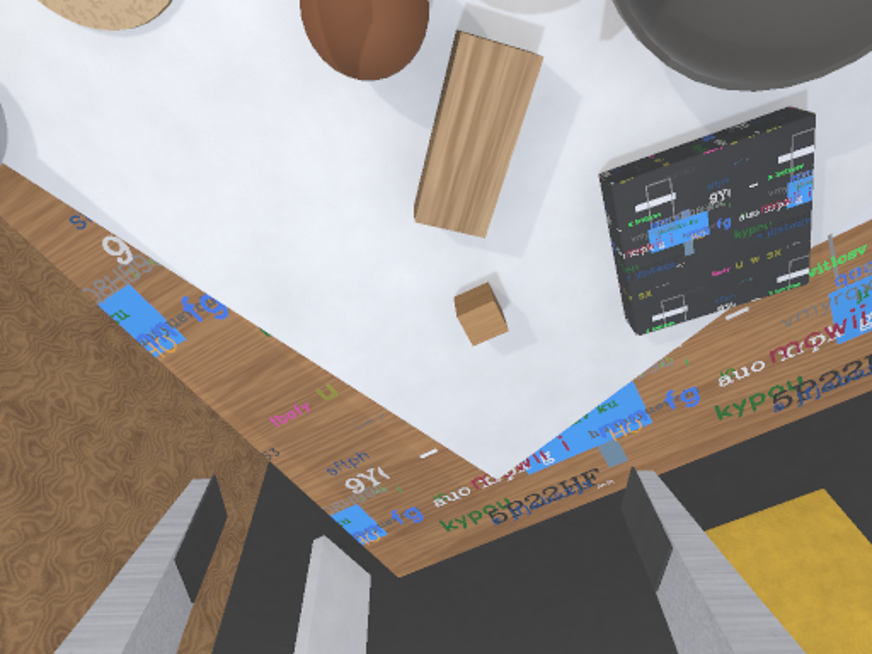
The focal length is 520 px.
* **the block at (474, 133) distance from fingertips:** 19.6 cm
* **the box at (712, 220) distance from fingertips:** 25.8 cm
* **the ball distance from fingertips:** 18.4 cm
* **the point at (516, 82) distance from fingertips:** 20.6 cm
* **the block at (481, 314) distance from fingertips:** 20.7 cm
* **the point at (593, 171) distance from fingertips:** 24.1 cm
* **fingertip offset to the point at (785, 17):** 17.5 cm right, 9.6 cm up, 19.8 cm forward
